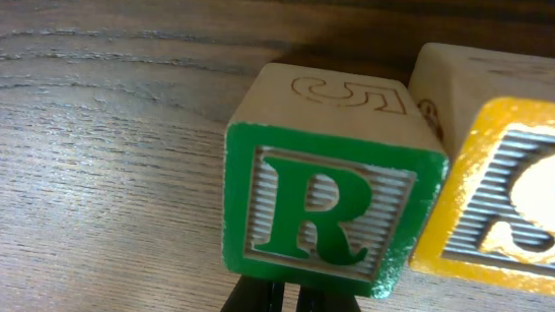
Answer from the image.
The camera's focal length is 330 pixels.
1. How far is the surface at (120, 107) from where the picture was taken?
0.080m
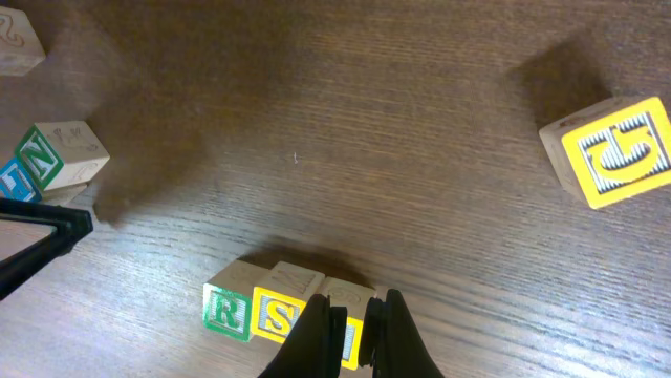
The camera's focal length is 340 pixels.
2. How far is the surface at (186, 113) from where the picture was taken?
0.199m
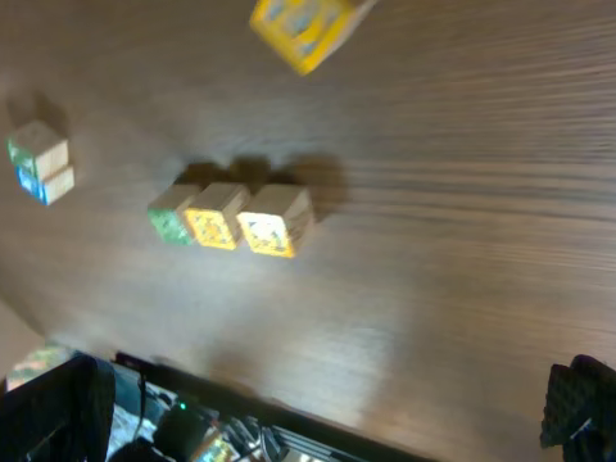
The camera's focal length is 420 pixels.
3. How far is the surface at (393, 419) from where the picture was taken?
0.393m
